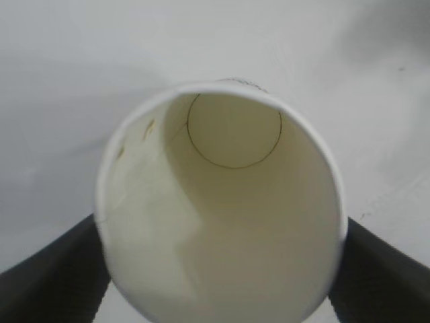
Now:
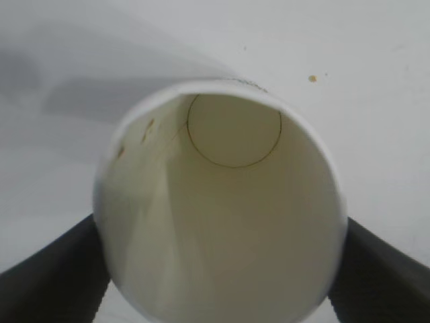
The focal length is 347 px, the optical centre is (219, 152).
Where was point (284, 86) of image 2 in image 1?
hidden
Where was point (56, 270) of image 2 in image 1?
on the gripper
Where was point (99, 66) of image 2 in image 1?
[72, 184]
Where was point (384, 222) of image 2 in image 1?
hidden
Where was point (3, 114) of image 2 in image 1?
[2, 244]
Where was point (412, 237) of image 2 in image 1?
hidden
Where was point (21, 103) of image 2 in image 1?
[15, 231]
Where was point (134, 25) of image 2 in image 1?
[91, 147]
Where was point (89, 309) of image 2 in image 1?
on the gripper
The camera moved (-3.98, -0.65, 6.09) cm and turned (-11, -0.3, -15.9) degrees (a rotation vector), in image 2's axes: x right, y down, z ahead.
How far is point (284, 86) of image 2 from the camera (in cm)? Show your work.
Match in image 1: hidden, so can't triangulate
Estimated depth ≈ 24.4 cm
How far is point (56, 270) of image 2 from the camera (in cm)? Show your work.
Match in image 1: it moves with the camera, so can't triangulate
Estimated depth ≈ 8.2 cm
